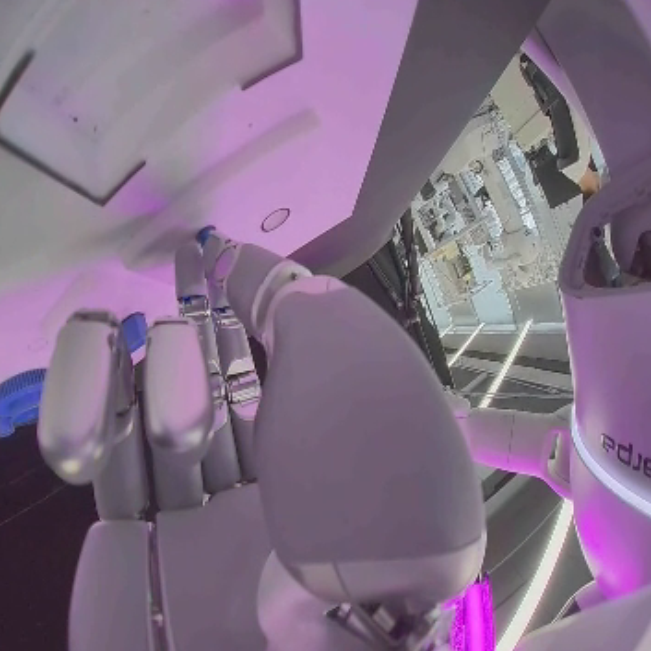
### For this image, determine the depth of point [148, 307].
About 147 millimeters

### Which has the larger depth value, point [404, 177] or point [131, 307]?
Point [404, 177]

### What's the depth to point [264, 205]?
About 144 millimeters

### Guess how far point [485, 454] is from the lens.
About 406 millimeters

### Is the camera closer to point [393, 213] than to point [200, 131]?
No

